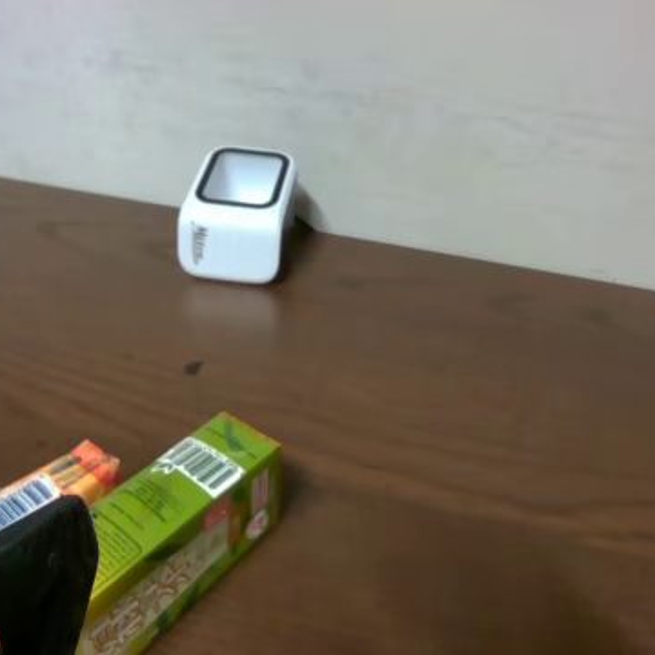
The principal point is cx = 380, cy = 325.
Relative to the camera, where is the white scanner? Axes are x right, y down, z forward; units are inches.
-4.6, -3.8, 19.1
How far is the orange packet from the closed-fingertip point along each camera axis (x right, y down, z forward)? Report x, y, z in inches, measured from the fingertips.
-4.8, 1.0, 5.8
